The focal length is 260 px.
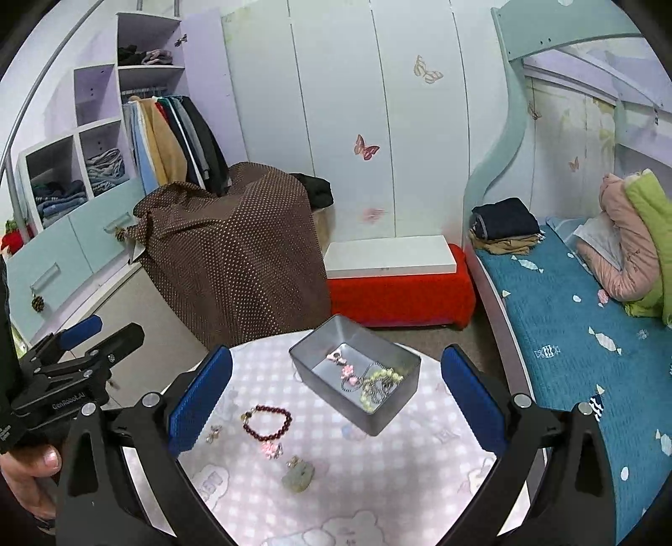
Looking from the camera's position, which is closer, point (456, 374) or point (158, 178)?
point (456, 374)

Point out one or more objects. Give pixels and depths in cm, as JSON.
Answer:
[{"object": "pale green pendant", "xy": [299, 477], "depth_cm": 23.1}, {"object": "metal tin", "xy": [357, 374], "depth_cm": 34.9}]

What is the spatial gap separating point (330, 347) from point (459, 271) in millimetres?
930

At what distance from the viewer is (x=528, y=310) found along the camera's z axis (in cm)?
70.5

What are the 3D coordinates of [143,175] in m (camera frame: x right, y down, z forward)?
(-0.764, -0.391, 0.770)

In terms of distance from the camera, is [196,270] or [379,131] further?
[379,131]

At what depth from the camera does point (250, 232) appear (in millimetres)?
706

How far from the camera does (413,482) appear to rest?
20.5 cm

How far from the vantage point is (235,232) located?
66.1 cm

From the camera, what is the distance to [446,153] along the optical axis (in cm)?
108.6

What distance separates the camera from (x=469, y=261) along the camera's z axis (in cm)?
120.1

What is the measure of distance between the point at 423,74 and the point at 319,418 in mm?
1330

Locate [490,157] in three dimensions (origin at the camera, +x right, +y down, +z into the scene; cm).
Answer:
(76.8, -57.3, 102.4)

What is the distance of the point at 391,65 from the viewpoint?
0.894 meters

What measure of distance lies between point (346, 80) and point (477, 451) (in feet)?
4.441

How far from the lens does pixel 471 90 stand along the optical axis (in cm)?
87.5

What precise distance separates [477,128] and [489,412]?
1339 mm
